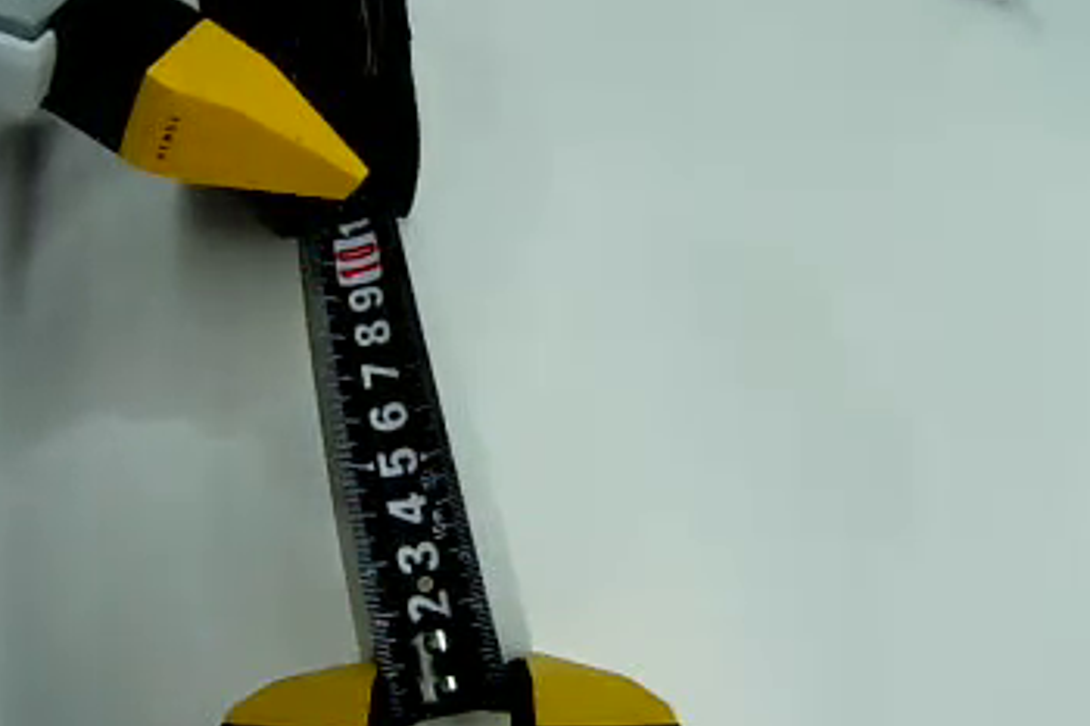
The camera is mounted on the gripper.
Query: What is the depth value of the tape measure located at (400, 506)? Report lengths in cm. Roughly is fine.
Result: The tape measure located at (400, 506) sits about 12 cm away.
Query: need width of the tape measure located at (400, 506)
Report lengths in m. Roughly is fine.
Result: Probably around 0.02 m.
